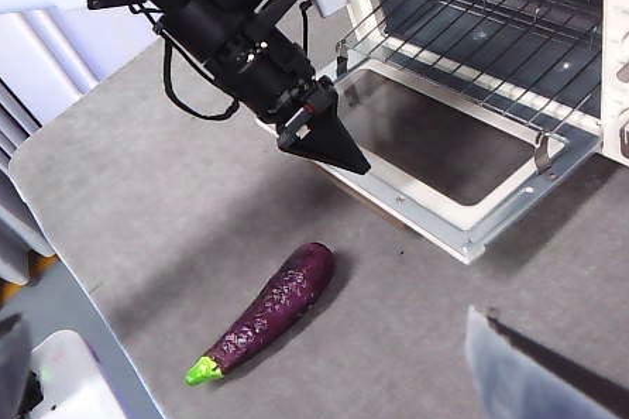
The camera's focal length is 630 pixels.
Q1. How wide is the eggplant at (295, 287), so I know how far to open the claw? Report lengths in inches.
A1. about 1.5 in

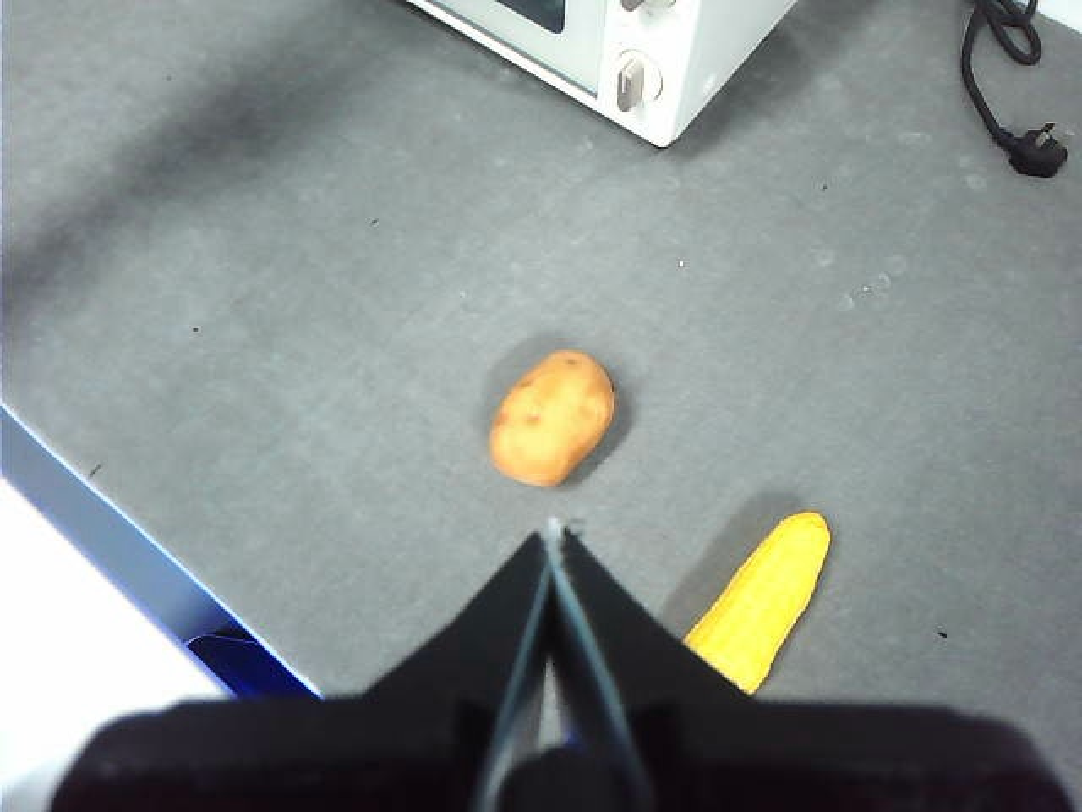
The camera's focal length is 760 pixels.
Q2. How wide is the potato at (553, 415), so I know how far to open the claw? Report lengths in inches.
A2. about 2.3 in

